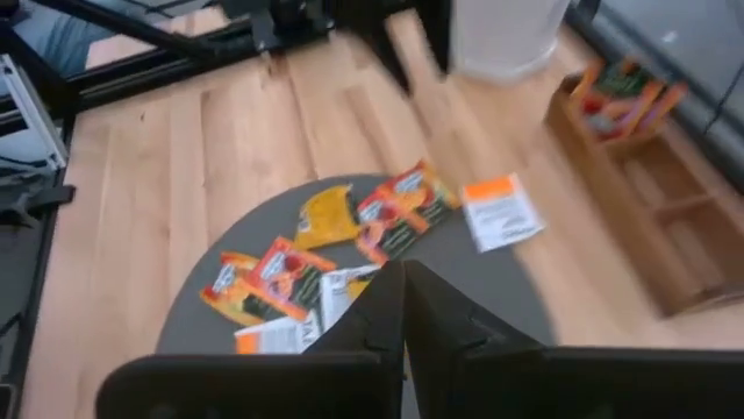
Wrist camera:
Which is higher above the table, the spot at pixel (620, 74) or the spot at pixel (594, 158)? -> The spot at pixel (620, 74) is higher.
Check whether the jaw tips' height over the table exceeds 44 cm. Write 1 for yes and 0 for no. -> 0
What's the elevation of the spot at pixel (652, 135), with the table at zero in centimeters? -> Its height is 4.5 cm.
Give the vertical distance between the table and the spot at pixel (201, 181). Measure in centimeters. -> Its height is 0.0 cm.
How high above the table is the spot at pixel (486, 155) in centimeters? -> Its height is 0.0 cm.
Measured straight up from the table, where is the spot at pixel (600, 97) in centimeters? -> It's 5.3 cm up.
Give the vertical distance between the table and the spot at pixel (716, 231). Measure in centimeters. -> It's 3.0 cm up.
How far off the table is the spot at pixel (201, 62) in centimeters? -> Its height is 1.5 cm.
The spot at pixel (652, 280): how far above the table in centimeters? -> It's 1.9 cm up.
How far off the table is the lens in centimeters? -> It's 35.3 cm up.
